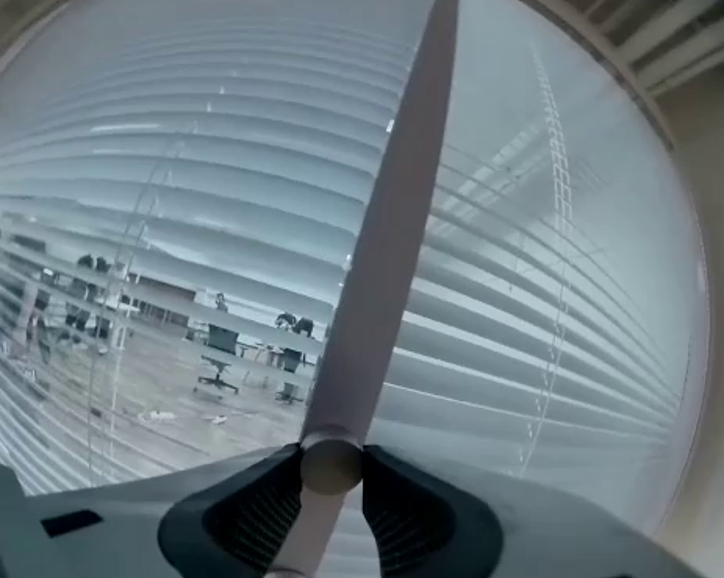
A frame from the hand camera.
camera-to-wand seen at (x=379, y=239) distance (centimeters): 12
viewer distance to pixel (x=396, y=278) (centimeters): 12
measured depth of pixel (x=365, y=252) (centimeters): 12
pixel (x=401, y=150) range from camera (centimeters): 13
sensor-to-pixel (x=368, y=313) distance (centimeters): 11
pixel (x=376, y=216) depth (from camera) (centimeters): 12
